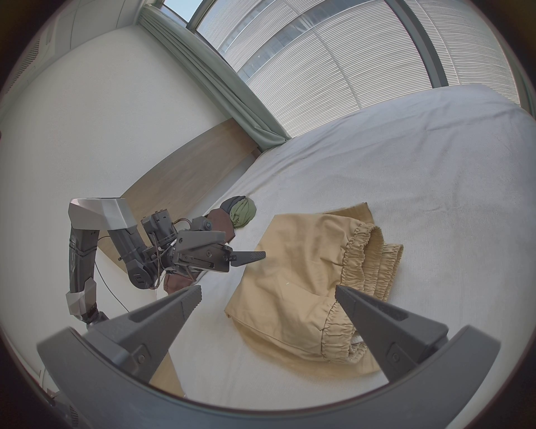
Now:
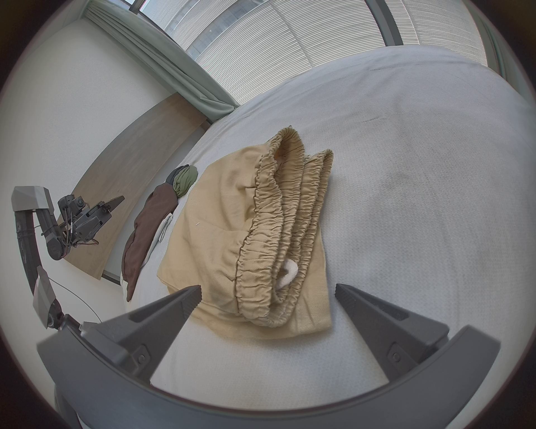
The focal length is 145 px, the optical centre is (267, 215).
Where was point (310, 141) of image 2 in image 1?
[380, 219]
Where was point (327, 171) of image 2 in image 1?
[398, 262]
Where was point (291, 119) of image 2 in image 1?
[357, 183]
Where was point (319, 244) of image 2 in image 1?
hidden
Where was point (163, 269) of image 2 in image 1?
[240, 311]
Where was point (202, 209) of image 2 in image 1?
[286, 268]
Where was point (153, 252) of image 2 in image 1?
[206, 276]
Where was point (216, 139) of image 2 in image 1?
[273, 176]
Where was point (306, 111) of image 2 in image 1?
[373, 177]
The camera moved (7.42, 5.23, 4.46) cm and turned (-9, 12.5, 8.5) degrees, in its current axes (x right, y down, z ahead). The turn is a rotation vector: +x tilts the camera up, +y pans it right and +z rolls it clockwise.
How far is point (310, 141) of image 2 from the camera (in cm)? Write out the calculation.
Same point in image 1: (380, 219)
Lens distortion: too large to triangulate
Depth by eye: about 18.2 cm
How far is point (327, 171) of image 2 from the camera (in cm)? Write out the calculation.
Same point in image 1: (398, 262)
Lens distortion: too large to triangulate
Depth by eye: about 12.2 cm
